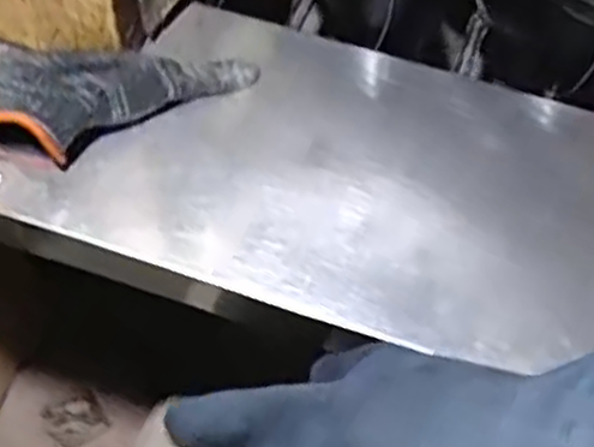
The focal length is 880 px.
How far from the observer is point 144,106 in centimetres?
57.2

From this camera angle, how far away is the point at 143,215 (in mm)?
544

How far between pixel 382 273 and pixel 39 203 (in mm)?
217

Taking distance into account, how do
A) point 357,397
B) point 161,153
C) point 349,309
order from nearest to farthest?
point 357,397 → point 349,309 → point 161,153

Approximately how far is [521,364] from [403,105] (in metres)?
0.190

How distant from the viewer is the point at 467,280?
0.530 metres

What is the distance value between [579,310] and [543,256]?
40mm

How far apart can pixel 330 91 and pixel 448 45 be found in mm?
293

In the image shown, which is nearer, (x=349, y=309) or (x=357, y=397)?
(x=357, y=397)

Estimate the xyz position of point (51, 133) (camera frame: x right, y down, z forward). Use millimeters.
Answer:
(-149, -54, 530)

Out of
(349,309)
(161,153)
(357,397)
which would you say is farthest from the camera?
(161,153)

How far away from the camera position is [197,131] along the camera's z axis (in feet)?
1.881

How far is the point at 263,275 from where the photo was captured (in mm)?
524

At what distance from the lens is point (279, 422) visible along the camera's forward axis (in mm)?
431

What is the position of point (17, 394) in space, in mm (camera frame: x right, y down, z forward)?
(-367, 224, 1133)

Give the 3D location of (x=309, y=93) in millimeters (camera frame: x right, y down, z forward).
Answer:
(8, -88, 596)

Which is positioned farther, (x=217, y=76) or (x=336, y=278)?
(x=217, y=76)

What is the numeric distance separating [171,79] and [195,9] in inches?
3.38

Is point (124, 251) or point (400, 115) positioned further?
point (400, 115)

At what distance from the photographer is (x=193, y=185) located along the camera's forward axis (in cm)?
55.8

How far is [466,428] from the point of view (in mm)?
343

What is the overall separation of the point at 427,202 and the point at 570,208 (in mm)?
93

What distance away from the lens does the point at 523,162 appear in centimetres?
57.3
